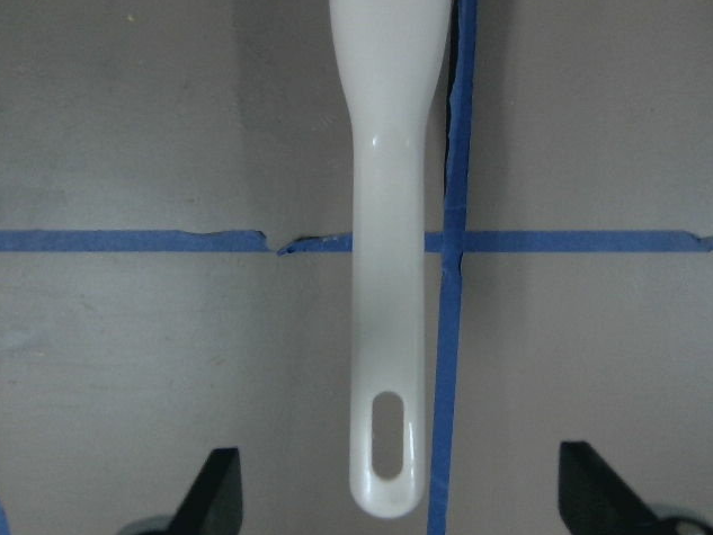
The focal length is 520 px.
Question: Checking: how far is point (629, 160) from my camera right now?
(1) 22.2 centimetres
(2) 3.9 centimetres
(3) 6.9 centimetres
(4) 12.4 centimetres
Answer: 1

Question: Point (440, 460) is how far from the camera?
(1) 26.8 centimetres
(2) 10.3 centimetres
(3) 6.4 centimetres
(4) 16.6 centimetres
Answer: 1

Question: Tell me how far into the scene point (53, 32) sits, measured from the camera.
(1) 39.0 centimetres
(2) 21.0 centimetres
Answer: 2

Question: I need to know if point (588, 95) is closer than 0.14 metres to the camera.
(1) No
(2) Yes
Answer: 1

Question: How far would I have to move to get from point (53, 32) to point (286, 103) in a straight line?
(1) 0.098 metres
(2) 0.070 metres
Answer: 1

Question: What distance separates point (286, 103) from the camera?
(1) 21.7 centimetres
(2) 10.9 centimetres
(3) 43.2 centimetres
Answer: 1

